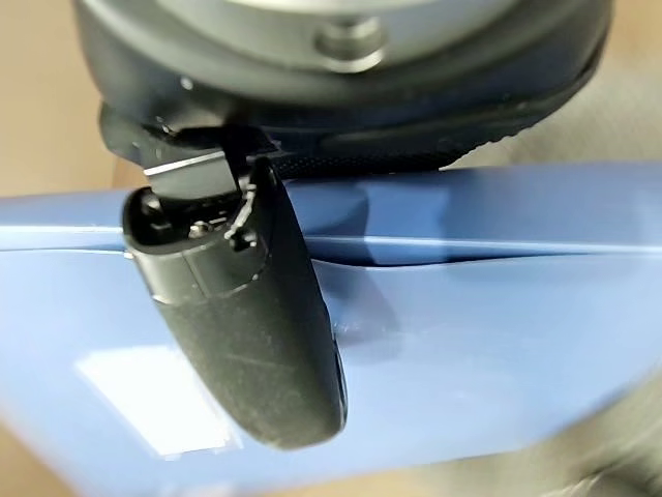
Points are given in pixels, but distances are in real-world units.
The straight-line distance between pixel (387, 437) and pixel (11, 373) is 18 centimeters.
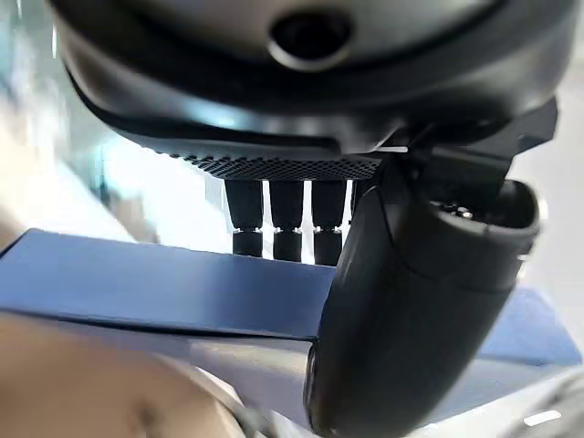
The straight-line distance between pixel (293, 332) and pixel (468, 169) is 8 centimeters.
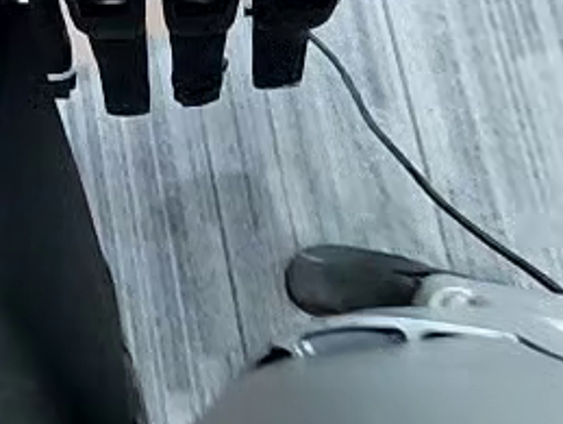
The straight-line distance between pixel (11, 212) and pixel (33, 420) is 3 centimeters.
